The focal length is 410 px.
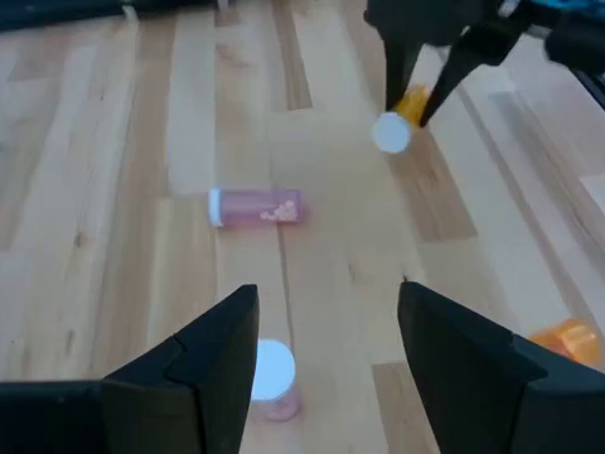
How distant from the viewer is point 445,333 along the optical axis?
0.262 feet

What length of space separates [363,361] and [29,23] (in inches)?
21.32

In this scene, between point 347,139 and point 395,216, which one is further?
point 347,139

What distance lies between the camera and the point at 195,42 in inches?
17.18

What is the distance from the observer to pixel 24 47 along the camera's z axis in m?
0.45

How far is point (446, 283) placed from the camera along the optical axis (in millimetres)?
258

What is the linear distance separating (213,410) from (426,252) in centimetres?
22.6

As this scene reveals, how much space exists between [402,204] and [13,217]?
0.979 feet

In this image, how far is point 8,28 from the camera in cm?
47.8

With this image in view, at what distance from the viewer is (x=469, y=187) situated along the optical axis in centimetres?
30.0

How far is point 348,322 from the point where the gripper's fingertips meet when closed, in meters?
0.14

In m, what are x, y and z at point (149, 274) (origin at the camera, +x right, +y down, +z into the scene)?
(-0.104, 0.032, 0.273)

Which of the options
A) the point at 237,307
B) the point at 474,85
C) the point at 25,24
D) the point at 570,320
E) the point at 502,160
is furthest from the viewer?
the point at 25,24

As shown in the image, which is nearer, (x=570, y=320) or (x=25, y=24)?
(x=570, y=320)

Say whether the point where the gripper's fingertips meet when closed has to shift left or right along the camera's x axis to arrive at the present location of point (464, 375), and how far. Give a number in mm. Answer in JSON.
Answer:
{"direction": "right", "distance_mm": 22}

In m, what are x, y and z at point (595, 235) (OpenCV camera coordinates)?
(0.193, 0.005, 0.272)

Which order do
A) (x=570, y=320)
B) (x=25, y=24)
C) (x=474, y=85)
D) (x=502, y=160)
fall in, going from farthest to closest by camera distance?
1. (x=25, y=24)
2. (x=474, y=85)
3. (x=502, y=160)
4. (x=570, y=320)

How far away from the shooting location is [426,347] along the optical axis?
0.290 feet

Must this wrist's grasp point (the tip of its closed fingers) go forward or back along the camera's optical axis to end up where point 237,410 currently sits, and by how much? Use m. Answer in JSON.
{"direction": "back", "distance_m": 0.028}

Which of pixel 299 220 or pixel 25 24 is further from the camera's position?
pixel 25 24

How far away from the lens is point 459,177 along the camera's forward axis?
30.7 centimetres

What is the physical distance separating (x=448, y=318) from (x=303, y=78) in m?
0.34

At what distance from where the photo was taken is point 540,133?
32.9 cm

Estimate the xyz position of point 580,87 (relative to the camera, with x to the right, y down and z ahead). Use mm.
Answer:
(239, -120, 356)

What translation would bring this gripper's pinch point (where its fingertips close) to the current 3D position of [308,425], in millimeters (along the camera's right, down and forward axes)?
(-4, 85, 105)

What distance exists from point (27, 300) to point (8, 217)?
8.5 cm

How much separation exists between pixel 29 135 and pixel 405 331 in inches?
15.62
